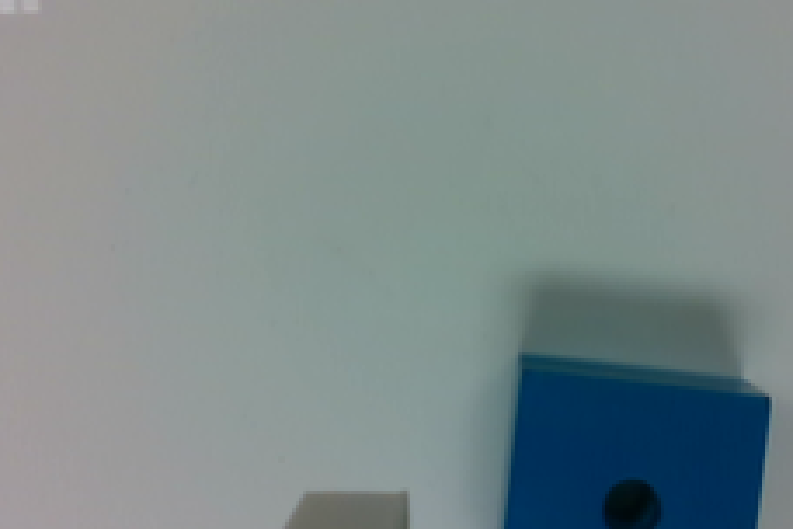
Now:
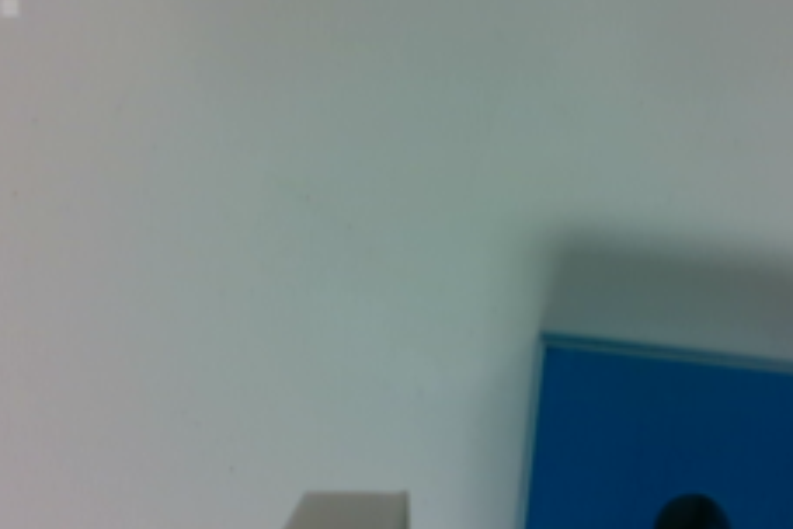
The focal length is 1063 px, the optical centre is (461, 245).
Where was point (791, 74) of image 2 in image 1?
[714, 152]
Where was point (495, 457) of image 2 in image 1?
[483, 451]
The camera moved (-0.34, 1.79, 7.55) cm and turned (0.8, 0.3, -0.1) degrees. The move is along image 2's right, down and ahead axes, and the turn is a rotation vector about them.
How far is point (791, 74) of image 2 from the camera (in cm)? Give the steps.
Same point in image 1: (714, 152)
Lens distortion: small
With the camera's turn undone = (714, 152) rotated by (-0.8, -0.3, 0.1) degrees = (708, 167)
Parallax in y = 167 - 74 = 93 px
Pixels from centre = 167 - 245 = -78 px
Depth = (focal length * move down - pixels from centre * move ahead) / parallax = (1063 * 1.79 - (-78) * 7.55) / 93 = (1902.77 - (-588.9)) / 93 = 2491.67 / 93 = 26.8 cm
